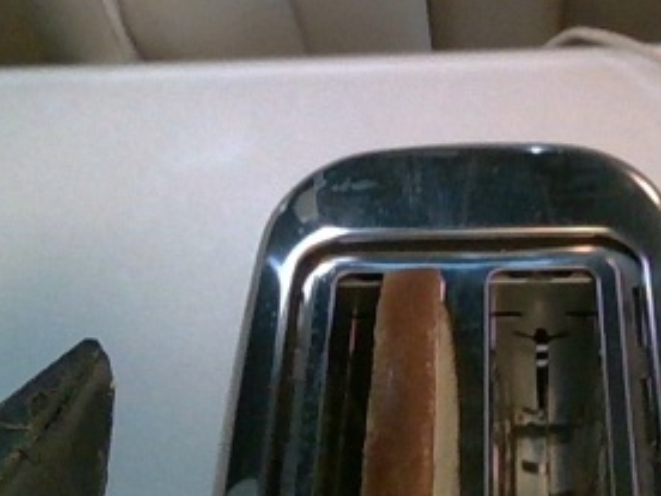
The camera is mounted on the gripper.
Judging from the image, how far is the spot at (480, 176) from the spot at (429, 406)? Measure in inches. Answer: 4.0
Any bread in view? Answer: Yes
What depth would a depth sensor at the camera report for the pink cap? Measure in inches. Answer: Not visible
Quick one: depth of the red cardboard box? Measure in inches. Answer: Not in view
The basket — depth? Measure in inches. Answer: Not in frame
